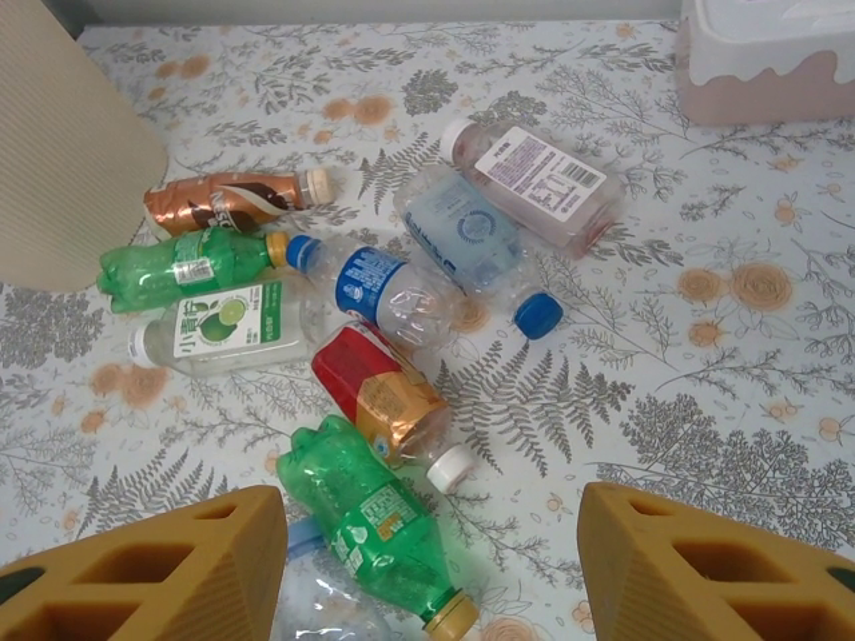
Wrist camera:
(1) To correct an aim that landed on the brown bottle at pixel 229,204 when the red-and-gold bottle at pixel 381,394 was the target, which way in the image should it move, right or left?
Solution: right
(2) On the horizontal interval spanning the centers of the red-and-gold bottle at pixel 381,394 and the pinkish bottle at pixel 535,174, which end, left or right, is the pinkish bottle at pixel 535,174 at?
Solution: right
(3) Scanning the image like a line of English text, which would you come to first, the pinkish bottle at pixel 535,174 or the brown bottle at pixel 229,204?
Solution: the brown bottle
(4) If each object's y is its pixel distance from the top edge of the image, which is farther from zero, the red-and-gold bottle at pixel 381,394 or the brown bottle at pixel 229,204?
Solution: the red-and-gold bottle
